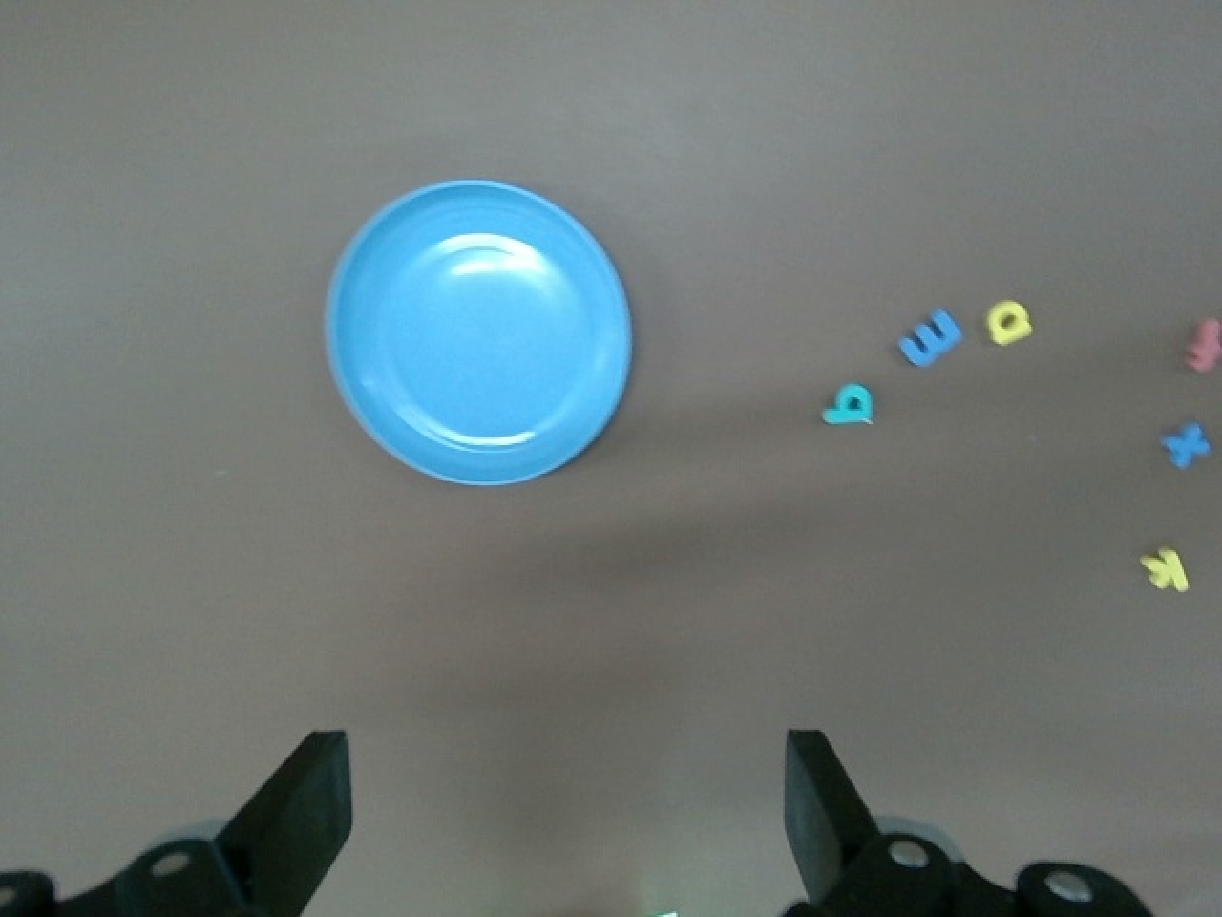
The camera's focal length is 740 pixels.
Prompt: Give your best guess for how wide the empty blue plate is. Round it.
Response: 0.20 metres

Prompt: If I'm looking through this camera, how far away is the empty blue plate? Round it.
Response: 0.50 metres

